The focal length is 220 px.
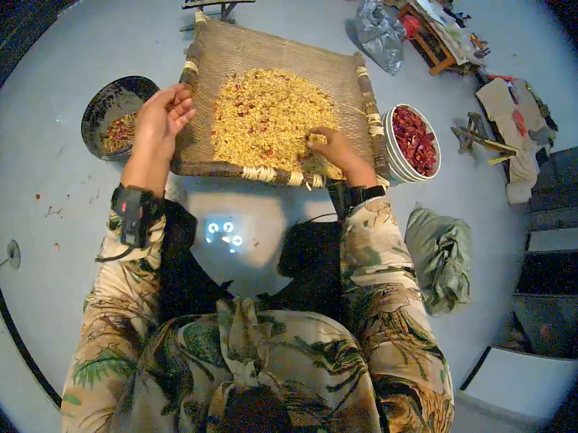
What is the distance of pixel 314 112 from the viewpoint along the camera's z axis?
58.1 cm

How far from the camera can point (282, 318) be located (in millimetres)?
268

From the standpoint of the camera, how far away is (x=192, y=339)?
0.201 meters

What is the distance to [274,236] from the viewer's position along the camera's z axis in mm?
834

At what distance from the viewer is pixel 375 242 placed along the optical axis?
0.340m

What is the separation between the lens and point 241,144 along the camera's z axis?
0.525 meters

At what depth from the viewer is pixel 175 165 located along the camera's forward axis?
0.416m

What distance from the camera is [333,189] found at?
430 mm

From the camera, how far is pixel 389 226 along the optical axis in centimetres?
34.4
